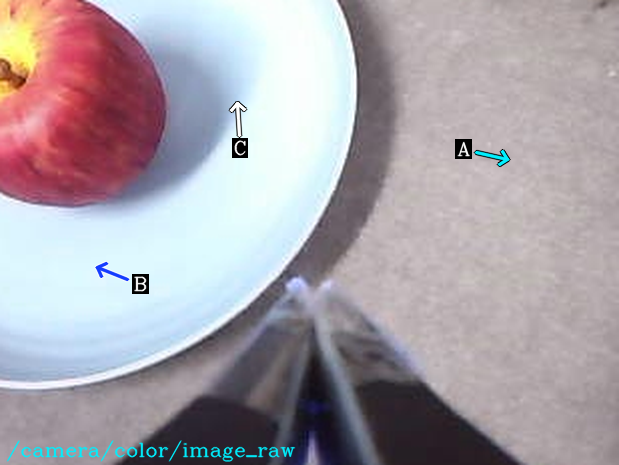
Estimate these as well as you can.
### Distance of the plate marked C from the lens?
33.7 cm.

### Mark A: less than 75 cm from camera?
Yes.

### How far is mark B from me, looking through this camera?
31.9 cm.

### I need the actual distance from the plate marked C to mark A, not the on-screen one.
10.2 cm.

